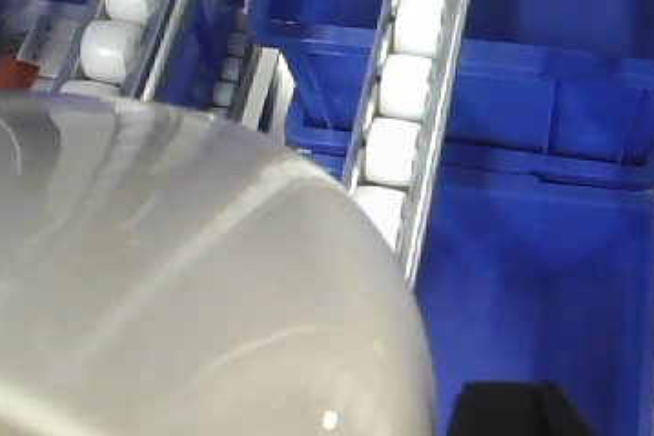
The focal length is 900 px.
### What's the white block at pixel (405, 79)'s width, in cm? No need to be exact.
2 cm.

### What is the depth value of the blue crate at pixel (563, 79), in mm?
679 mm.

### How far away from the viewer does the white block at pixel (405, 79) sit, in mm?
424 mm.

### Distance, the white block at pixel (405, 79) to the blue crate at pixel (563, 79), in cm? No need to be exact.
28 cm.

